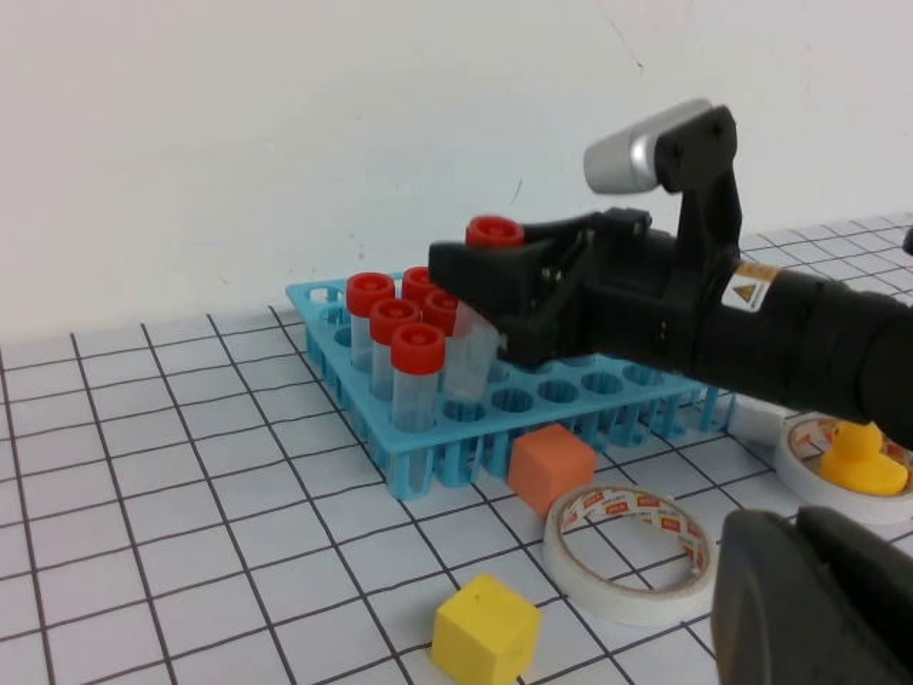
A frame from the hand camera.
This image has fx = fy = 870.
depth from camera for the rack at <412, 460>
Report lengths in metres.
Approximately 0.49 m.
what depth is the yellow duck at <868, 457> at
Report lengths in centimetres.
Its depth is about 53 cm.
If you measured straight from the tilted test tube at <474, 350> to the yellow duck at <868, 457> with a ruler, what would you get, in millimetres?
~255 mm
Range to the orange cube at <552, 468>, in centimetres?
It's roughly 49 cm from the lens.
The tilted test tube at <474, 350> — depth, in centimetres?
Approximately 47 cm.
